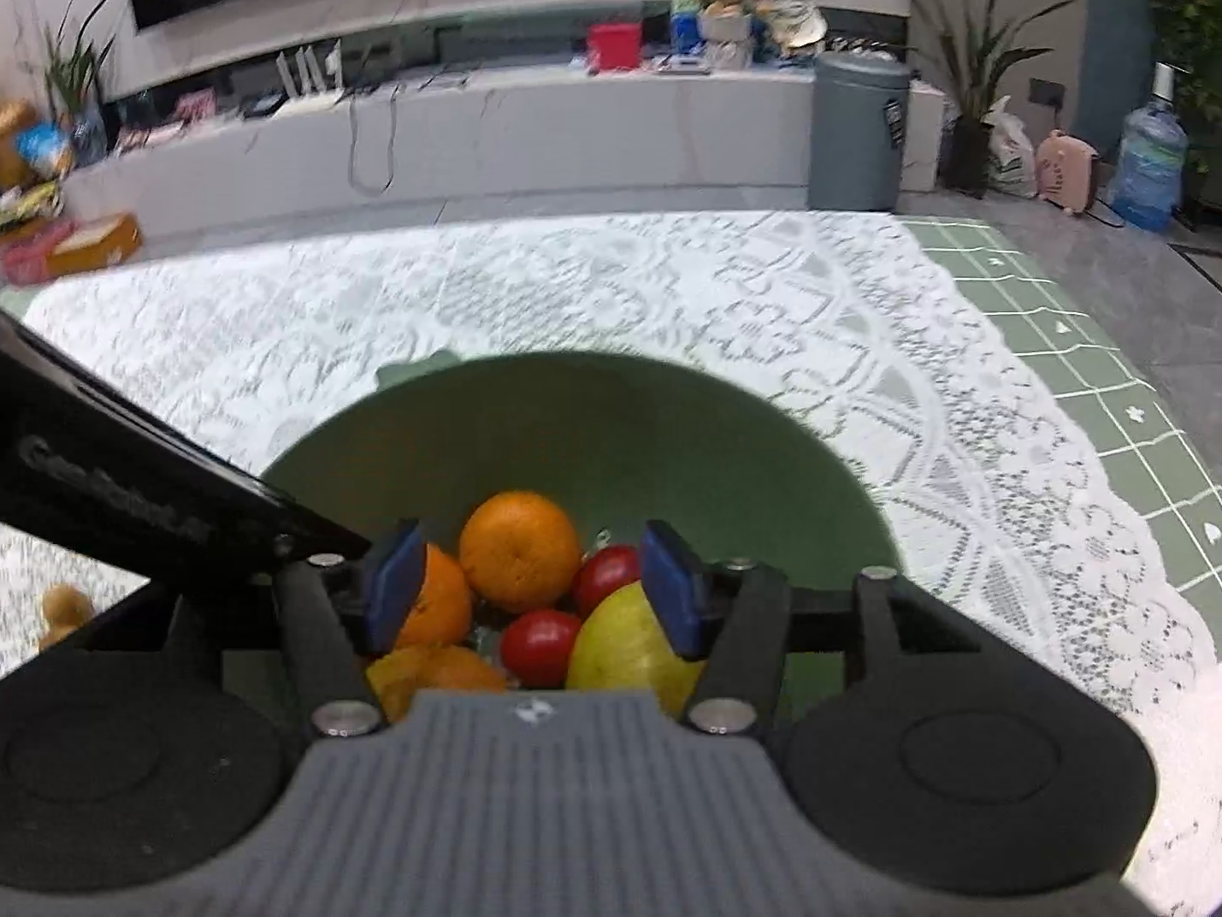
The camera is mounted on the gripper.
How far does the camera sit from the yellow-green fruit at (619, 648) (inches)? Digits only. 6.4
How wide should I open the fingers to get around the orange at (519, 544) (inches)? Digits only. 1.7
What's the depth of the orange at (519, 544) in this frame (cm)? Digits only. 22.1
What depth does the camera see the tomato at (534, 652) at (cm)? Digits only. 19.7
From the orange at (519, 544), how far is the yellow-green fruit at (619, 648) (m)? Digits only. 0.068
